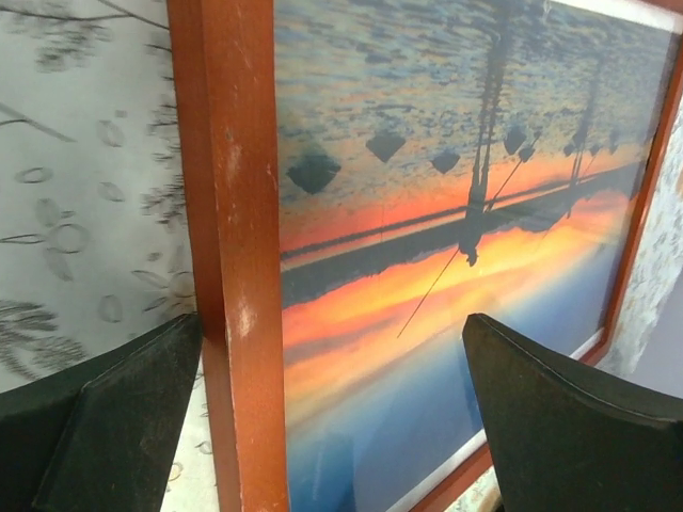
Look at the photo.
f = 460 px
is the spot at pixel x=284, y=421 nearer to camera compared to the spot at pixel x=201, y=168 No
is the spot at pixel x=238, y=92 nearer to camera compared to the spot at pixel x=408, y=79 Yes
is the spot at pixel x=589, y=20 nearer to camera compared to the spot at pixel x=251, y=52 No
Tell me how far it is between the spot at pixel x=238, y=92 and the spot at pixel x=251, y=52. 1.1 cm
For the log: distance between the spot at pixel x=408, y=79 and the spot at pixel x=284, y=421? 14.3 cm
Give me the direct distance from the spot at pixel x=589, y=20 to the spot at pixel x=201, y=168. 25.7 cm
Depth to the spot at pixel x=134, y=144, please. 12.3 cm
